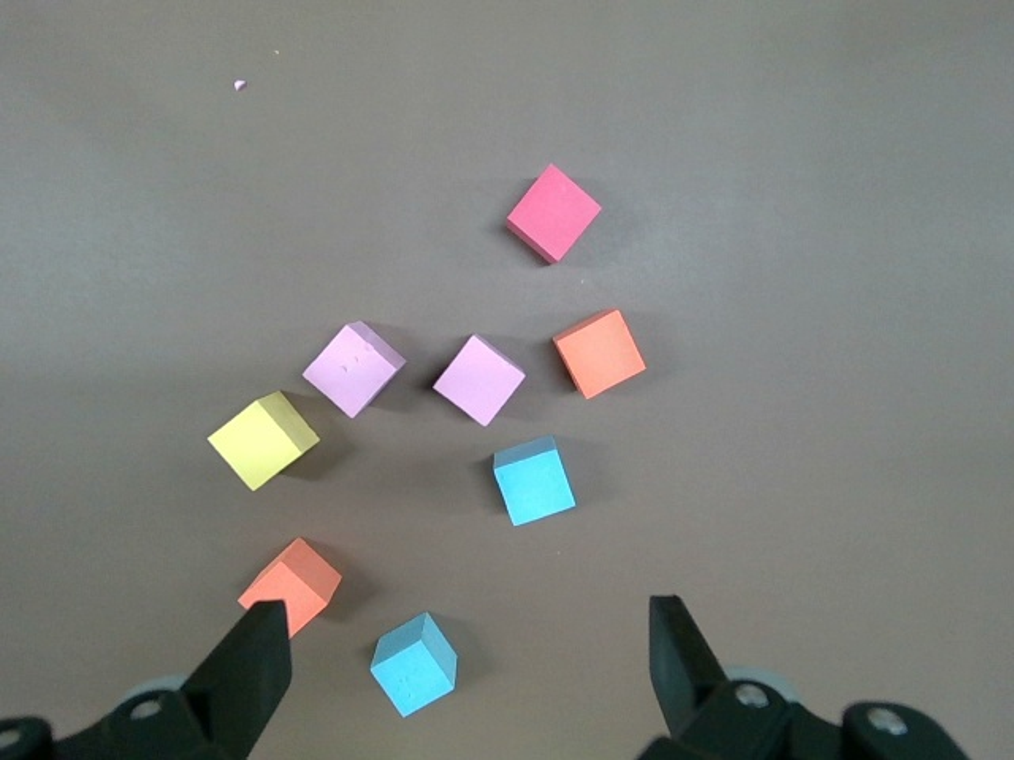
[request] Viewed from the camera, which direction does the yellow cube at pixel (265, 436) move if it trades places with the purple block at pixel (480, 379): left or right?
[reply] right
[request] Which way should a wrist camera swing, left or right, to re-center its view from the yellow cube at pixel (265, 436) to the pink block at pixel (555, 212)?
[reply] right
